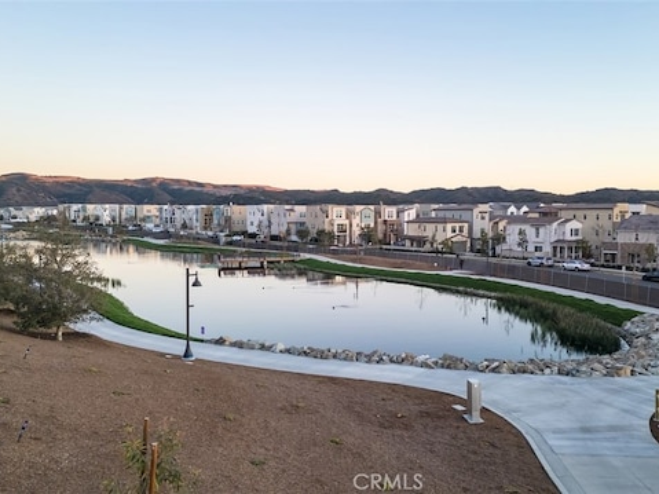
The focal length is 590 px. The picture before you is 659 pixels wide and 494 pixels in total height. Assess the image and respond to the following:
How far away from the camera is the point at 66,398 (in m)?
11.9

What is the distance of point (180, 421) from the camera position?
1139cm

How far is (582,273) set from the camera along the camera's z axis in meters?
46.0

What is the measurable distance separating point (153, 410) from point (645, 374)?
13.9m

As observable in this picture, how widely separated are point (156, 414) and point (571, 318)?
78.1ft

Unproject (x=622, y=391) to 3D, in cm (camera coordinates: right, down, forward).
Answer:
(767, 378, 1520)

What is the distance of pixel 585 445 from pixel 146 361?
12.2 meters

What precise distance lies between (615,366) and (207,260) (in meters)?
56.7

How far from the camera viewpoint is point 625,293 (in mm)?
33684

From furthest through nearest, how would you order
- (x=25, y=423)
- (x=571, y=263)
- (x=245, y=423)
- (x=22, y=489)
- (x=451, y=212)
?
(x=451, y=212) > (x=571, y=263) > (x=245, y=423) > (x=25, y=423) > (x=22, y=489)

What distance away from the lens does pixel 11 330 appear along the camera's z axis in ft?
67.0

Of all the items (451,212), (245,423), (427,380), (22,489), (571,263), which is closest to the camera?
(22,489)

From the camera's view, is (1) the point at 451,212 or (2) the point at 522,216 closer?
(2) the point at 522,216

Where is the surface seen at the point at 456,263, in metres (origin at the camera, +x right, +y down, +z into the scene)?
(11.85, 1.55, 54.65)

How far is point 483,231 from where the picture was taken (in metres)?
64.9

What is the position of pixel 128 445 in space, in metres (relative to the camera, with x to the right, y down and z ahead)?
(-1.93, 1.91, 5.70)

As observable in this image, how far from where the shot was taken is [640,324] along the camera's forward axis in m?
26.9

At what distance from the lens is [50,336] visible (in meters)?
20.6

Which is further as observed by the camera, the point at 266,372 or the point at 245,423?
the point at 266,372

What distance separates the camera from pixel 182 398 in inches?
516

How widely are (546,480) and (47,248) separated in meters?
17.9

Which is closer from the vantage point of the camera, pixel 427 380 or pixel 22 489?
pixel 22 489

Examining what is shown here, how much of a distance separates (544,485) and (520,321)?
23183mm
